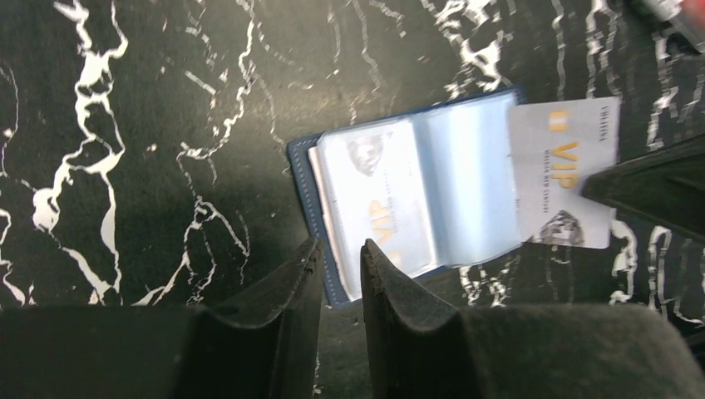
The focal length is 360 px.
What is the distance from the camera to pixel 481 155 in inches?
8.49

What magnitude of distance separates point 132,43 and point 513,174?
0.223m

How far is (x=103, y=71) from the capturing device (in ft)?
0.569

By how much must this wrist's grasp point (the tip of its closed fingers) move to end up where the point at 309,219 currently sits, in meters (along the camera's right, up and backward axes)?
(-0.018, 0.008, -0.057)

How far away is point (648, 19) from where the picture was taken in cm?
26.2

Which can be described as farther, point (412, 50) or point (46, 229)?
point (412, 50)

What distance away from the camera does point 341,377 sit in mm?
225

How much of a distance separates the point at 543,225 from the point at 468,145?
6.8cm

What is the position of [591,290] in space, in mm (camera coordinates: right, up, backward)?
(191, -68, -276)

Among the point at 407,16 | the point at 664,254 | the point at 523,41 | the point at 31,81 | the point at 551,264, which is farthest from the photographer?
the point at 664,254

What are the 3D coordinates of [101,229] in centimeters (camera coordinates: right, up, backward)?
(-12.4, -1.4, -18.0)

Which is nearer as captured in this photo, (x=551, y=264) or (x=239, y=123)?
(x=239, y=123)

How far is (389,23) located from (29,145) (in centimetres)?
19.7

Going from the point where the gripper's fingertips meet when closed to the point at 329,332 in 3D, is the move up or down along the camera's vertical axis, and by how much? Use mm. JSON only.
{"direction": "down", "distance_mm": 62}

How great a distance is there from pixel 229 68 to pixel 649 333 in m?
0.198

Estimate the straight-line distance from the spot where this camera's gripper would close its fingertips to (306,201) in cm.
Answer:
6.1

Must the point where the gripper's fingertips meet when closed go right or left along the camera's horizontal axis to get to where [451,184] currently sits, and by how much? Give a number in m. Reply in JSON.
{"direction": "right", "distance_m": 0.066}

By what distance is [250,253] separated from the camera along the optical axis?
0.662ft

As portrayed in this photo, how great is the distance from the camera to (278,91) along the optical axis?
0.197 m

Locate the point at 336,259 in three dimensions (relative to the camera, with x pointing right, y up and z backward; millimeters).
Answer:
(-6, -33, -207)

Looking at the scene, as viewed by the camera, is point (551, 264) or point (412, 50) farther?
point (551, 264)

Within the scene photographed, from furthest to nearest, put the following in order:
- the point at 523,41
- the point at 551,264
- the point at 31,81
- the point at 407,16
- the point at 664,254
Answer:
the point at 664,254 → the point at 551,264 → the point at 523,41 → the point at 407,16 → the point at 31,81

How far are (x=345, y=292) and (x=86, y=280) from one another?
137mm

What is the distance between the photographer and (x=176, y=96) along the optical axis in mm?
183

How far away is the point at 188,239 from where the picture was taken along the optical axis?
0.192 m

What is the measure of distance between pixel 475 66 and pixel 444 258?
0.405ft

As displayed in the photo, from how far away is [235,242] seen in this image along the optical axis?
0.653 ft
